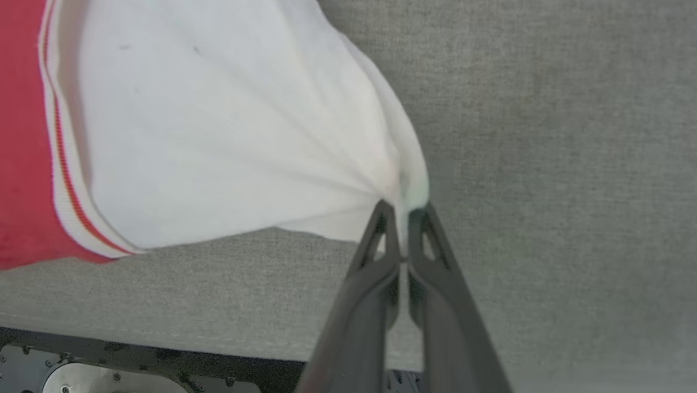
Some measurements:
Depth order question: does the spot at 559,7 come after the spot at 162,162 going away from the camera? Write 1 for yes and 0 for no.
0
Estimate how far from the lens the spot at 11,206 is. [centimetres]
16.2
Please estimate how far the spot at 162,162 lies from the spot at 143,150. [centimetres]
0.8
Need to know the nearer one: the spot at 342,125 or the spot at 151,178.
spot at 342,125
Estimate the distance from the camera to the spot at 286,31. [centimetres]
12.5
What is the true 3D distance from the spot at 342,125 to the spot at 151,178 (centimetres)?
7.3
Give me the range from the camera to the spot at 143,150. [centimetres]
14.8
